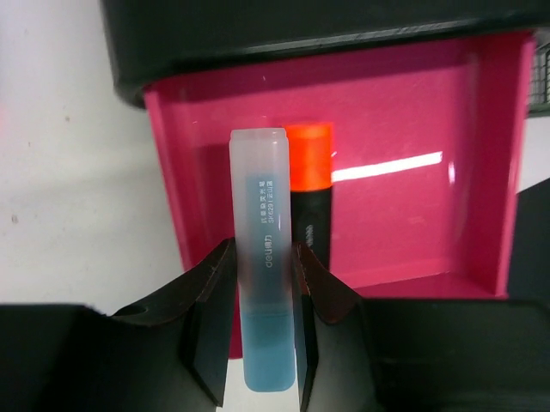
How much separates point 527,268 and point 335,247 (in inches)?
9.79

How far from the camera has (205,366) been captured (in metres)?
0.085

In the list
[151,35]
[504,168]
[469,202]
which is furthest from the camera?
[469,202]

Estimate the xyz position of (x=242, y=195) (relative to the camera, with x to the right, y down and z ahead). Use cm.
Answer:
(-1.4, -0.6, 13.2)

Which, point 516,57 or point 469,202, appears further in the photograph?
point 469,202

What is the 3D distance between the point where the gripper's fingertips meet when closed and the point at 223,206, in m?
0.041

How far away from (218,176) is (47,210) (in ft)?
0.671

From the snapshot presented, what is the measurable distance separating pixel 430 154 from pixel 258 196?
0.110 meters

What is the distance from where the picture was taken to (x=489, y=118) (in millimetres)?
170

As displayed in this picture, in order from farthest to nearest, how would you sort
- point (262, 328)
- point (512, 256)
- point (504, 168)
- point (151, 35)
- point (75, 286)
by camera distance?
point (512, 256) > point (75, 286) > point (504, 168) > point (262, 328) > point (151, 35)

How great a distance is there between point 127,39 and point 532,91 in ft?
1.165

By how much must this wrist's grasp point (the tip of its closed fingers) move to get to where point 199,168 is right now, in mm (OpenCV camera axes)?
(-34, -38, 22)

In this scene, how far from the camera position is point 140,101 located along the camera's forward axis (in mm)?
144

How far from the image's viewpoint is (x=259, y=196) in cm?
13.1

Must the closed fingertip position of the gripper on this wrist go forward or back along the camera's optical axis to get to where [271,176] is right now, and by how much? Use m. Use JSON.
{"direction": "back", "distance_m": 0.019}

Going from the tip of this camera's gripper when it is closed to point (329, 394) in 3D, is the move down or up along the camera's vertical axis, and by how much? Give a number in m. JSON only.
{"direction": "down", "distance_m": 0.019}

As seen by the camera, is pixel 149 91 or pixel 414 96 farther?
pixel 414 96

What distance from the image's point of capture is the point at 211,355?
3.64 inches

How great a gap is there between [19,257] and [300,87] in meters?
0.284

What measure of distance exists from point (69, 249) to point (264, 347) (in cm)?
23.3

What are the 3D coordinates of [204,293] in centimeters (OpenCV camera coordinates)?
(-1.9, 2.2, 8.6)

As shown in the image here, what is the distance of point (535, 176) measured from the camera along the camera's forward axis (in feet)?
1.049

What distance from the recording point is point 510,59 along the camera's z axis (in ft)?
0.501

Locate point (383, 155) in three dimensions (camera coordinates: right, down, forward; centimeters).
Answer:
(5.8, -3.0, 18.3)

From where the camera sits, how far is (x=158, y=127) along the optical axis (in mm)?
137

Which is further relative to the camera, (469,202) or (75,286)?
(75,286)

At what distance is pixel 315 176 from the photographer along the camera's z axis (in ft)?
0.556
